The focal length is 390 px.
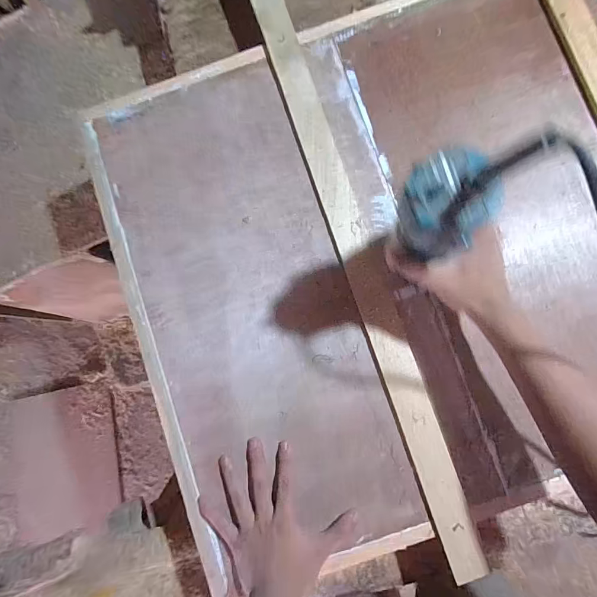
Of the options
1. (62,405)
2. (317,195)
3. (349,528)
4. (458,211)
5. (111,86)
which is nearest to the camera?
(458,211)

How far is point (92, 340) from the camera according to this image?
146.0cm

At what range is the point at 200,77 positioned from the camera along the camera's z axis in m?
0.562

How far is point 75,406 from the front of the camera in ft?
4.501

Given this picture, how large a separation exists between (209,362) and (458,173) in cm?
36.1

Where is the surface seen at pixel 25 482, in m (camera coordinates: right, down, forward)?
(-0.923, 0.632, 1.404)

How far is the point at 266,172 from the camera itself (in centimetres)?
53.0

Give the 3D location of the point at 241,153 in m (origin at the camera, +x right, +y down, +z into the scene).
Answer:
(-0.074, -0.194, 0.539)

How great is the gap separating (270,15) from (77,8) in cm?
60.7

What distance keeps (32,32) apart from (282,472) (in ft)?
3.587

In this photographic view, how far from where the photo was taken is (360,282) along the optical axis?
48.4 cm

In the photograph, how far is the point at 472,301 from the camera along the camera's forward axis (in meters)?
0.367

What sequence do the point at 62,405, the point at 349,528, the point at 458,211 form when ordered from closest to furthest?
1. the point at 458,211
2. the point at 349,528
3. the point at 62,405

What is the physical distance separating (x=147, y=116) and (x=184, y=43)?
163mm

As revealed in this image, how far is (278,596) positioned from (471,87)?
0.653m

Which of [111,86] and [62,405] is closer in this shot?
[111,86]

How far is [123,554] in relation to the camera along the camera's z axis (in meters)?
0.581

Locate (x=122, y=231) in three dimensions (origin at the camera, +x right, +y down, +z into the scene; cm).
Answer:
(-22.8, -8.6, 53.7)

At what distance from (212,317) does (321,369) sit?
15.4 centimetres

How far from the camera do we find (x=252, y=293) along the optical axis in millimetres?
507

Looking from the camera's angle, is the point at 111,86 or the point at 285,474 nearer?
the point at 285,474

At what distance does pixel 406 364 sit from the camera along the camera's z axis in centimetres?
46.0
